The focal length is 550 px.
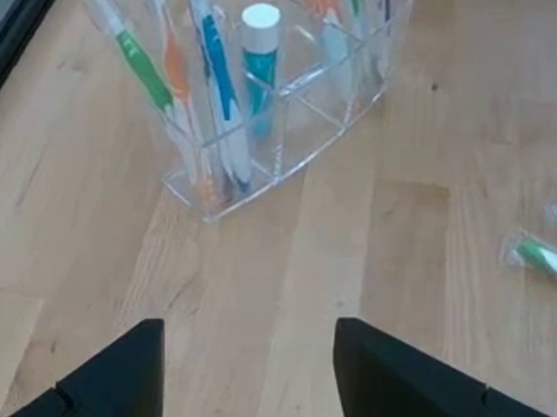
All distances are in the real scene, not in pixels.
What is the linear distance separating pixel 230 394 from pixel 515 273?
18.7cm

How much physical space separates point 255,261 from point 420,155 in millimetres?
142

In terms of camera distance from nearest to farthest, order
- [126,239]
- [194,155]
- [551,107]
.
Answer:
[194,155], [126,239], [551,107]

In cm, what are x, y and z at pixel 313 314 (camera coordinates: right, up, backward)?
(1.9, -6.3, -32.8)

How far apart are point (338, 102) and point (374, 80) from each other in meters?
0.039

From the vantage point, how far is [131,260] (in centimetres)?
34.1

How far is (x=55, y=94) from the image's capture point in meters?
0.419

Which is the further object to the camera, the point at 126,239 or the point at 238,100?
the point at 126,239

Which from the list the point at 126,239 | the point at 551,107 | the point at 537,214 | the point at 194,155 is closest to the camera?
the point at 194,155

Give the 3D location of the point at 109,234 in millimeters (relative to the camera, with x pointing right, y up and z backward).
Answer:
(-112, -17, -350)

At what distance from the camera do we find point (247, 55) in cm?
33.9

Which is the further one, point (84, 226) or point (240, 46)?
point (84, 226)

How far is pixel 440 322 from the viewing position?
0.330 m

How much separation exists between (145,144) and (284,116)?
0.102 meters

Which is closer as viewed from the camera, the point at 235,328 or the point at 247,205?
the point at 235,328

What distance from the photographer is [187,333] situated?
1.036 feet

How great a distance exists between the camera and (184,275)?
1.105 ft

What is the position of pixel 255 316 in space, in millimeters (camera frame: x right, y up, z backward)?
(-14, -64, -325)

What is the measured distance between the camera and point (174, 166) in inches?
15.01

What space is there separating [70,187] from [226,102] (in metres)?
0.137

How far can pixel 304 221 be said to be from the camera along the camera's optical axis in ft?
1.198

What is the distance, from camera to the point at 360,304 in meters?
0.333

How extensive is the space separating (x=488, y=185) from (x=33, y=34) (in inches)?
14.92
